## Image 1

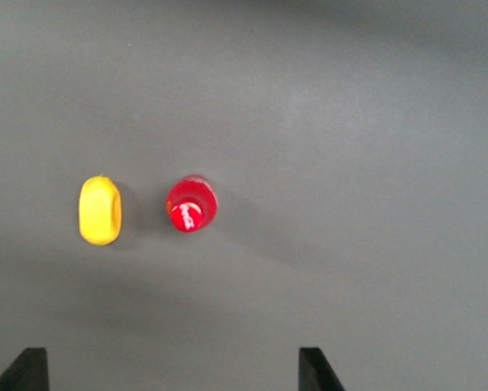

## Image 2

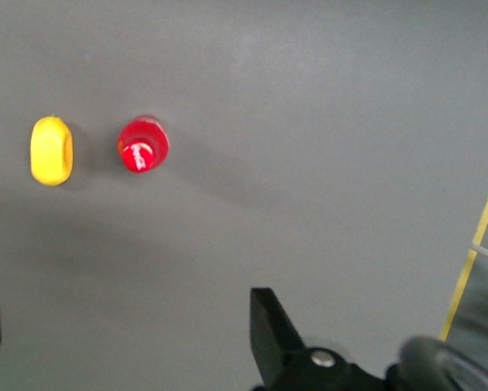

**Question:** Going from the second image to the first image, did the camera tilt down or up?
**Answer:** up

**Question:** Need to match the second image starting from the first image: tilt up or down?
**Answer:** down

